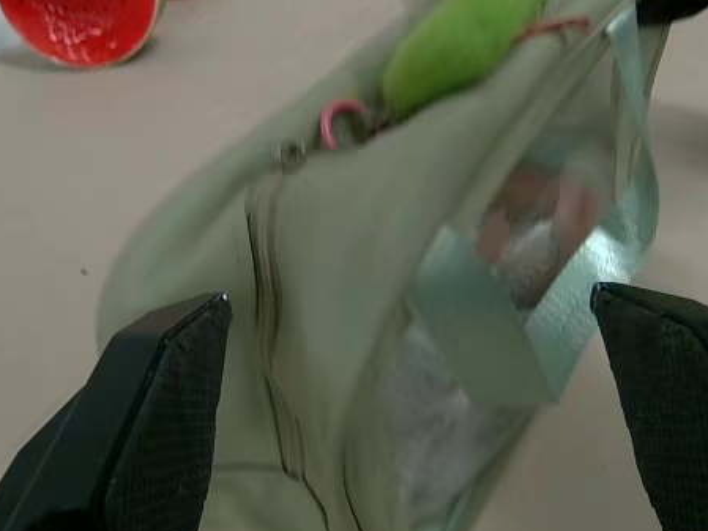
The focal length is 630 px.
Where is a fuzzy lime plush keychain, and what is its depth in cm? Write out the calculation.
Pixel: (469, 35)
Endpoints: (440, 4), (500, 62)
Span in the image = sqrt((500 - 440)^2 + (62 - 4)^2) = 83 px
Real span: about 2.2 cm
Depth = focal length * real span / span in the image = 630 * 2.2 / 83 = 16.7 cm
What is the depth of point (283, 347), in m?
0.13
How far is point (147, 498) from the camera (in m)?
0.07
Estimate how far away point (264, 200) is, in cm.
13.7
